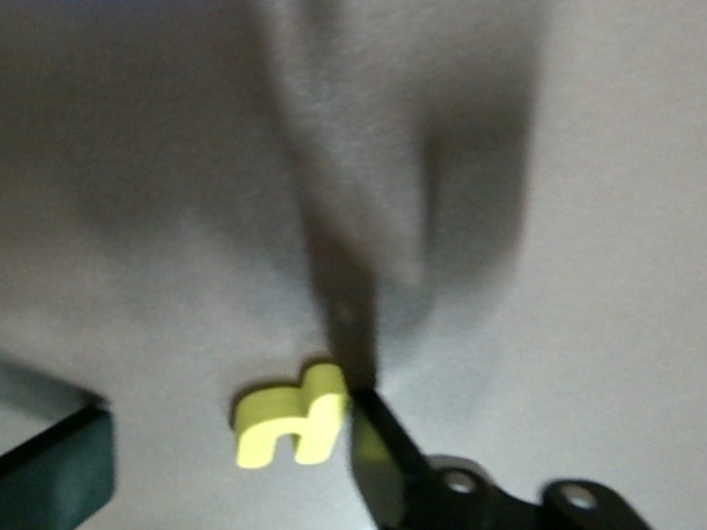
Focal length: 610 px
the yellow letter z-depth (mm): 134
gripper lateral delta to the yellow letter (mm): 19 right
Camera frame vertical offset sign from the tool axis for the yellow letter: up
